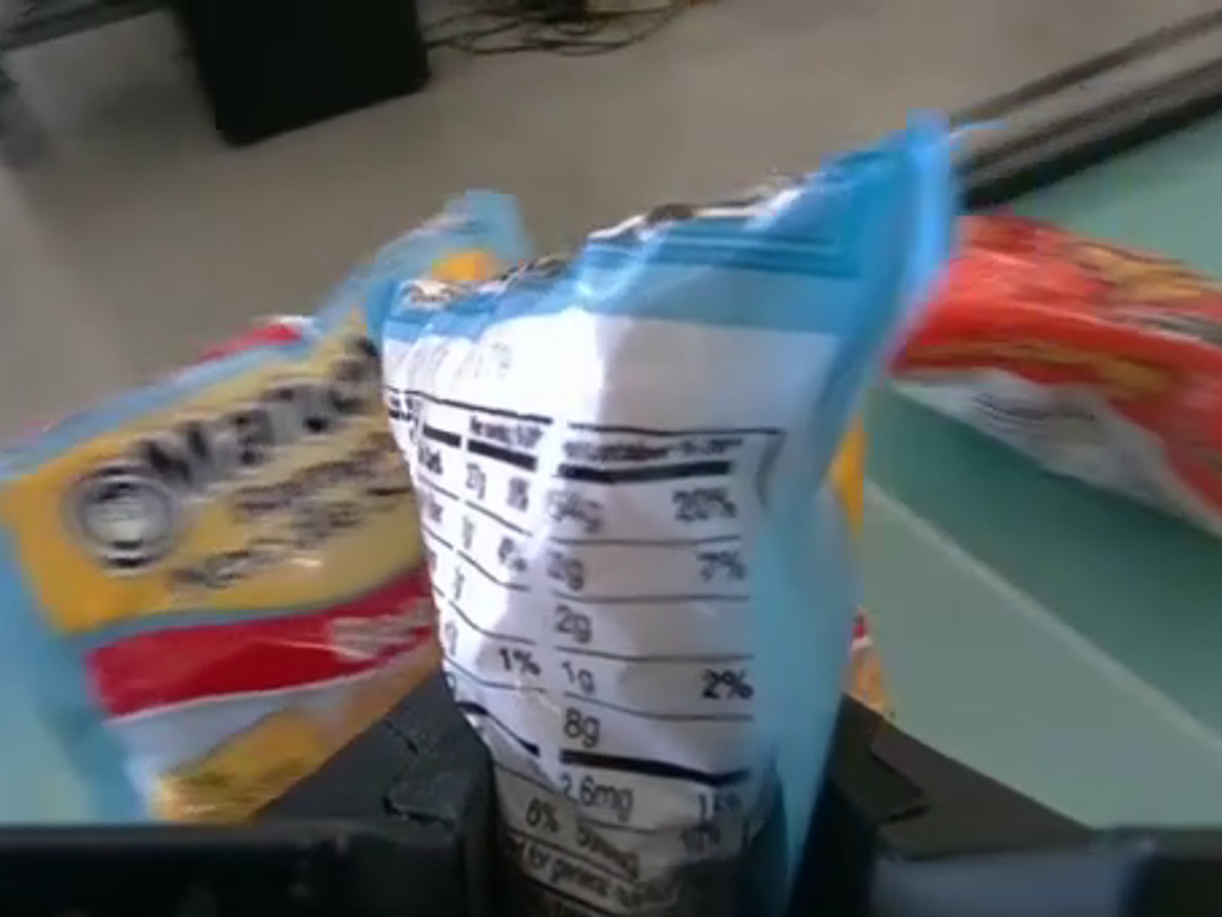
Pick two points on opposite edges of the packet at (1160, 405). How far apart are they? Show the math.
Physical span ≈ 5.4 cm
Edge pixels: (1125, 495), (1209, 282)
Span in pixels = √((1209 - 1125)² + (495 - 282)²) = 229 px
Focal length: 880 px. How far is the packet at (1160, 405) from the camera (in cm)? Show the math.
Distance from the camera = focal length × physical span / span in pixels = 880 × 5.4 / 229 = 20.8 cm
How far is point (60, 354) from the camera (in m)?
1.834
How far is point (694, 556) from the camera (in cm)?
6.2
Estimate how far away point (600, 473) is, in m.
0.061
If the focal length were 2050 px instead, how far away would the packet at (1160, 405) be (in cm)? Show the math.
Distance from the camera = focal length × physical span / span in pixels = 2050 × 5.4 / 229 = 48.3 cm
